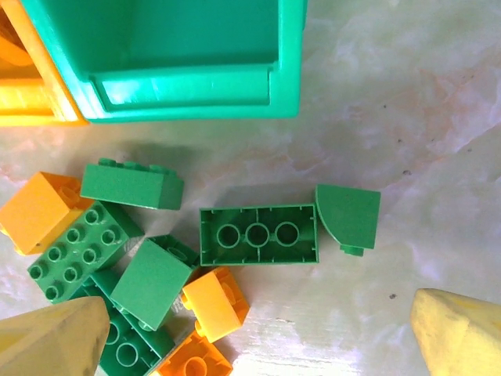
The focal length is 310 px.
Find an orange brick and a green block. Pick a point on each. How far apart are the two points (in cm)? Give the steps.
Orange brick: pixel (49, 203), depth ≈ 17.3 cm
Green block: pixel (256, 234), depth ≈ 17.0 cm
Gap across the image ≈ 12.0 cm
Depth gap = 17.3 - 17.0 = 0.3 cm
Total distance = √(gap across the image² + depth gap²) = √(12.0² + 0.3²) = 12.0 cm
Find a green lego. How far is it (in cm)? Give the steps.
Pixel: (105, 233)
Edges: (64, 232), (99, 269)
Size in pixels = √((99 - 64)² + (269 - 232)²) = 51 px
Physical size ≈ 3.0 cm
Depth = focal length × physical size / size in pixels = 310 × 3.0 / 51 = 18.2 cm
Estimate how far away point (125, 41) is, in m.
0.197
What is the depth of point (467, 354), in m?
0.070
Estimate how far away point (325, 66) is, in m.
0.190
